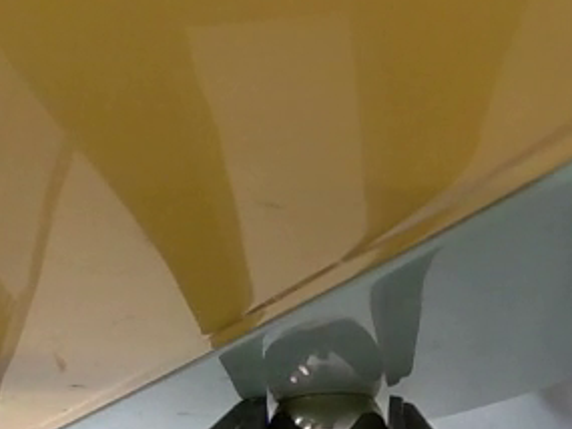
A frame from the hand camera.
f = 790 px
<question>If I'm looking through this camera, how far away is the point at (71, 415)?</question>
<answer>14.7 cm</answer>
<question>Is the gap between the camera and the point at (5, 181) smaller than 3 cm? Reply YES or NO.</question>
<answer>NO</answer>
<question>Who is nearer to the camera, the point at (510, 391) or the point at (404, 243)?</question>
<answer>the point at (404, 243)</answer>
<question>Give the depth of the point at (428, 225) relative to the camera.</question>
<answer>8.6 cm</answer>
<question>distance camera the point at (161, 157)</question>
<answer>7.6 cm</answer>
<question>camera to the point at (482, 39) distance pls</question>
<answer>6.3 cm</answer>
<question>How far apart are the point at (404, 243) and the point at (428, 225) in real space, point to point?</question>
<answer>0.5 cm</answer>
